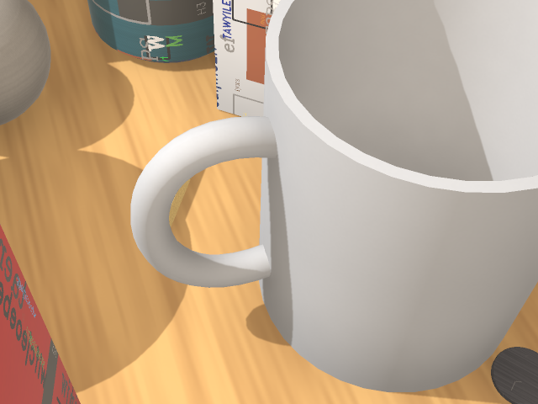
lens-to-mug at (362, 222) distance (mm): 158
the point at (403, 388) depth (mm): 214
straight-line distance the point at (102, 103) to the point at (500, 279) (mm): 180
Distance (the mug at (362, 222), the point at (403, 388)) (mm): 78
